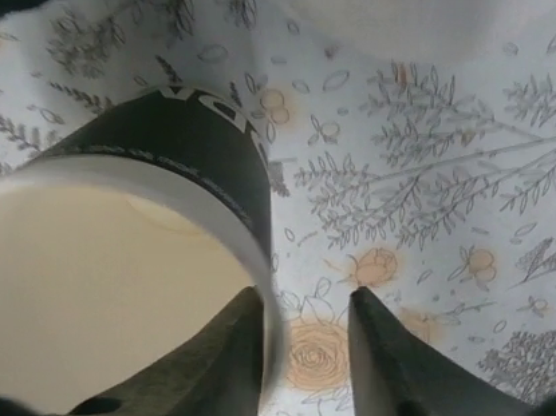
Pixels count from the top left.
**Question:** The spot at pixel (31, 206): more than 3 in from the lens or not? Answer yes or no.
**Answer:** Yes.

**Question:** Could you figure out which of the spot at pixel (343, 71) and the spot at pixel (252, 289) is farther away?
**Answer:** The spot at pixel (343, 71).

**Question:** Find the depth of the spot at pixel (244, 401).
**Answer:** 4.1 in.

**Question:** From where this photo was taken, how far away is the spot at pixel (261, 95)?
**Answer:** 8.6 in.

